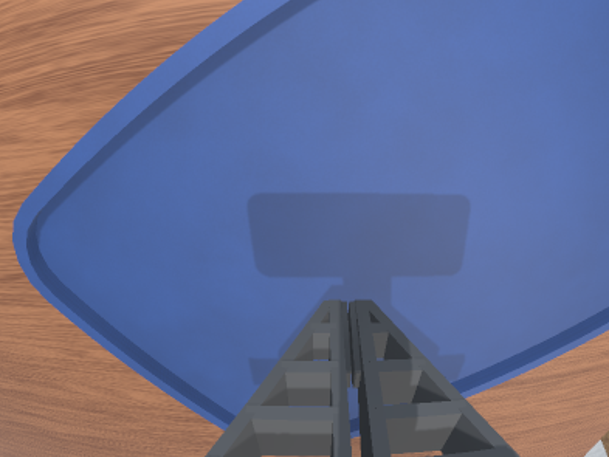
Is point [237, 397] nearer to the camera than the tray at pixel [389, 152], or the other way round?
The tray at pixel [389, 152] is the nearer one.
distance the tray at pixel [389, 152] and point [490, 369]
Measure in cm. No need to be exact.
Straight line: 14 cm.
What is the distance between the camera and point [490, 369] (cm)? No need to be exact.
Its depth is about 19 cm.
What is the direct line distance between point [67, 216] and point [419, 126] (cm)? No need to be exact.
13 cm or so.
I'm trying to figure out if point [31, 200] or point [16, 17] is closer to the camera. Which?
The nearer one is point [16, 17].
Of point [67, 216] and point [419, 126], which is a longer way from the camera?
Point [67, 216] is the farther one.
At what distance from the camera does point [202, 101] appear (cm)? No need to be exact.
Estimated at 12 cm.
